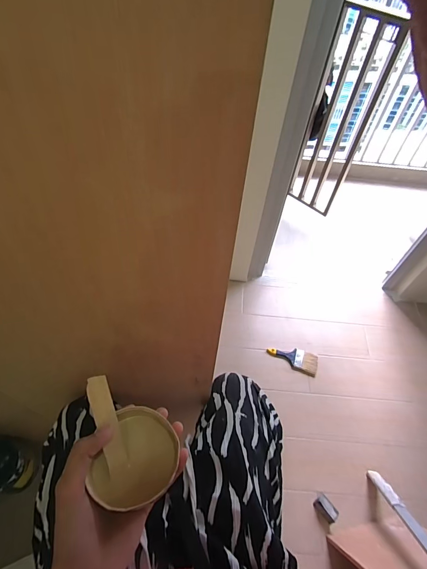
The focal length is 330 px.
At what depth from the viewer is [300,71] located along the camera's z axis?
986mm

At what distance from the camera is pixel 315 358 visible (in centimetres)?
153.7

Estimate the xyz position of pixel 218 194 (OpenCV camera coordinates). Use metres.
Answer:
(0.004, -0.068, 0.246)

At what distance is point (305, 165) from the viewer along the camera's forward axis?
6.234 ft

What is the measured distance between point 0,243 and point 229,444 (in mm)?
563

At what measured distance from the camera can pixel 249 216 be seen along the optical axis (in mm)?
1423

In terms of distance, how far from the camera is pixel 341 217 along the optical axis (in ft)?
6.225

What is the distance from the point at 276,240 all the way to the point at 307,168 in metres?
0.449

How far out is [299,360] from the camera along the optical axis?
5.088 feet

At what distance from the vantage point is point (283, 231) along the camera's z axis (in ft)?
6.677

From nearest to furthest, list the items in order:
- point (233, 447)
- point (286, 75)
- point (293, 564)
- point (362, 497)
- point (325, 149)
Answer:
point (293, 564)
point (233, 447)
point (286, 75)
point (362, 497)
point (325, 149)

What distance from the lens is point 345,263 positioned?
1.948 meters

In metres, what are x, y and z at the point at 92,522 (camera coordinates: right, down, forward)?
(-0.099, 0.196, 0.270)

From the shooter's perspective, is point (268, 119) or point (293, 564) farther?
point (268, 119)

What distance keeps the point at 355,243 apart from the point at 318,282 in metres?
0.316

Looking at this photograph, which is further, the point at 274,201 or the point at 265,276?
the point at 265,276

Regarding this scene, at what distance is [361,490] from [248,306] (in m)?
0.922

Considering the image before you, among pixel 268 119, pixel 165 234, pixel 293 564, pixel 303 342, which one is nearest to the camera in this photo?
pixel 165 234

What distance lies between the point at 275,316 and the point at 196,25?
163.0cm

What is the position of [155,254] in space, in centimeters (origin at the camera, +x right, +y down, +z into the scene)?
(-5.5, -2.8, 30.8)

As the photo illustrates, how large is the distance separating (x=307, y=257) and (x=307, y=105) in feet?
3.515

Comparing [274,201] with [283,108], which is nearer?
[283,108]

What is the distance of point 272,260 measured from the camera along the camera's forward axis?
208.1 centimetres
